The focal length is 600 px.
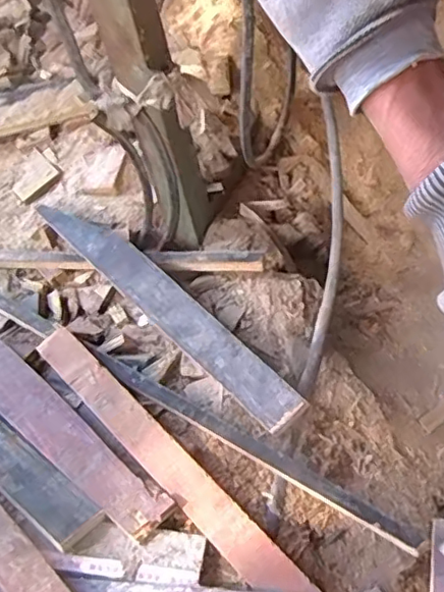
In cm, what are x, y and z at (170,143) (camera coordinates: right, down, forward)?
(-5.3, -16.0, 65.1)

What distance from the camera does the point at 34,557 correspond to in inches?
19.72

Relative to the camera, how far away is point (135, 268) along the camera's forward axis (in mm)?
686

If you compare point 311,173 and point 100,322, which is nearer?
point 100,322

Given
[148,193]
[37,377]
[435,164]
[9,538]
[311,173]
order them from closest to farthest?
[435,164] < [9,538] < [37,377] < [148,193] < [311,173]

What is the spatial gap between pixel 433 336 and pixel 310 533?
308mm

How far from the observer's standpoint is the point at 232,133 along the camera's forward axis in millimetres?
836

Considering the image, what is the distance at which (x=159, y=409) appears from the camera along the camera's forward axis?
60.1 cm

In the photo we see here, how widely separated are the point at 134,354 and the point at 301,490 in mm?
236

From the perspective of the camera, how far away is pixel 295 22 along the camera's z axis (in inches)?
11.98

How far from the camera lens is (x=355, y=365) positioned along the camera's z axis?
0.665m

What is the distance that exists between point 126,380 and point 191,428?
0.300 feet

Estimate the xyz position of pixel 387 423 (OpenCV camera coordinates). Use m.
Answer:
(0.172, 0.132, 0.605)

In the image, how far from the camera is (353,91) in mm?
299

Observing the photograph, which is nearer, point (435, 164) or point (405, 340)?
point (435, 164)

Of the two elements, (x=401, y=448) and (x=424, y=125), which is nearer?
(x=424, y=125)

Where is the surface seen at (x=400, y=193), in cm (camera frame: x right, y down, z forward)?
(26.6, -15.2, 88.2)

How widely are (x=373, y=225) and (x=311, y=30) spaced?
1.923 ft

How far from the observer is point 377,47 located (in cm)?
28.5

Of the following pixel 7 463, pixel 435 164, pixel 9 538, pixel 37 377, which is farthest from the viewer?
pixel 37 377

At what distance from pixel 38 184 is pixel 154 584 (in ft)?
1.790

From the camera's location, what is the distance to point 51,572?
493 millimetres

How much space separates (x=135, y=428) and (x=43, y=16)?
745 mm
